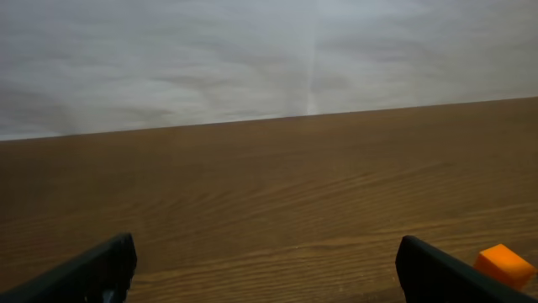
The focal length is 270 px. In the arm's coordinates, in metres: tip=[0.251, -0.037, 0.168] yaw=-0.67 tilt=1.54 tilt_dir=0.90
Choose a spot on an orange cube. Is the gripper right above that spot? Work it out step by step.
Orange cube: at (504, 265)
Spot straight below the gripper: below the image
Gap right in the image ≈ 0.189 m
Gap up in the image ≈ 0.093 m
Image right, in the arm's axes = (cos(yaw), sin(yaw)) = (cos(-0.67), sin(-0.67)) = (0.784, -0.621)
Image up, in the arm's axes = (-sin(yaw), cos(yaw)) = (0.621, 0.784)
Move = gap right × image right + gap up × image up = 0.189 × (0.784, -0.621) + 0.093 × (0.621, 0.784) = (0.206, -0.044) m
Target = tip + move = (0.251, -0.037) + (0.206, -0.044) = (0.457, -0.081) m
Distance to move = √(0.206² + (-0.044)²) = 0.211 m
Lined up (within 0.02 m)? 0.211 ≥ 0.02, so no
